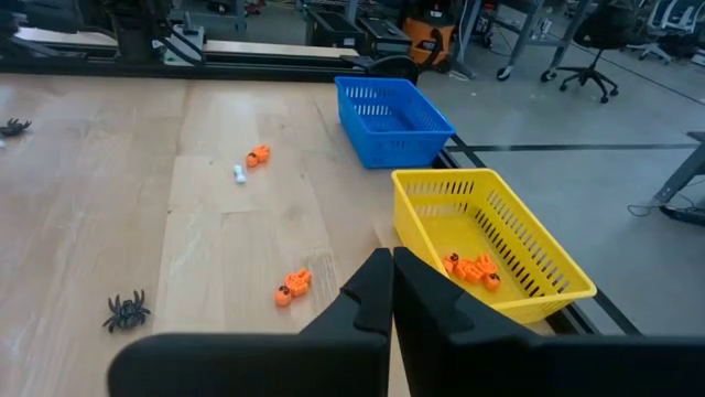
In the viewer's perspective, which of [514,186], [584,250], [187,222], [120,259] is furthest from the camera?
[514,186]

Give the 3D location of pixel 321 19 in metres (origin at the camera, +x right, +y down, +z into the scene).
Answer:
(-0.212, -1.144, 2.261)

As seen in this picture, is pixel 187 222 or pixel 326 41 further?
pixel 326 41

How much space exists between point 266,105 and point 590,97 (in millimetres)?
3824

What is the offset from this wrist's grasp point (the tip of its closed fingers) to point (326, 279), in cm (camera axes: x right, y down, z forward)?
(-3.4, 4.8, 19.0)

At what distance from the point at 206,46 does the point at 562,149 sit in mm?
2501

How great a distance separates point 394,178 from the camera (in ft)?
1.066

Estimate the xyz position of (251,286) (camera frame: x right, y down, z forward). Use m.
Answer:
(-0.082, 0.069, 0.283)

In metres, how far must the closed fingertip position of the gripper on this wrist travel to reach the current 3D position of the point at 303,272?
0.193

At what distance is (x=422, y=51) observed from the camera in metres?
3.108

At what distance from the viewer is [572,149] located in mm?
2480

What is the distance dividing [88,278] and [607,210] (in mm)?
2336

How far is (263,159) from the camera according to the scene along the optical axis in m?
0.407

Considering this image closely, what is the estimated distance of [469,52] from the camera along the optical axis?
397.3 cm

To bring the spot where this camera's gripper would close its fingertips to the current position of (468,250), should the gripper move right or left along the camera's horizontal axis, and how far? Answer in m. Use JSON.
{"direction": "right", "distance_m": 0.100}

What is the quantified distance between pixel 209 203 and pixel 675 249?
90.12 inches

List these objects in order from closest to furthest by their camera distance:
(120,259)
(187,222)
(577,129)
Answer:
(120,259) → (187,222) → (577,129)

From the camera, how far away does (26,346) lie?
0.227 metres

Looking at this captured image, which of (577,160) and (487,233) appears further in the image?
(577,160)

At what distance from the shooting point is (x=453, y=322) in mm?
62

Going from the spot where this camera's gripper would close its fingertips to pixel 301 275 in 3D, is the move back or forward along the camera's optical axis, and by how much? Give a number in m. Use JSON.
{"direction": "forward", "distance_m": 0.179}

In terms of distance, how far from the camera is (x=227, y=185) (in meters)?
0.370

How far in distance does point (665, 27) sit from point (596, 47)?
856 millimetres

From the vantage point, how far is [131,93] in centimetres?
48.8

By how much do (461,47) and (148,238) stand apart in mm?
3549

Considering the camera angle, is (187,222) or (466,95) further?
(466,95)

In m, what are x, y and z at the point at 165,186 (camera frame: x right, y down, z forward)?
(-0.188, -0.013, 0.354)
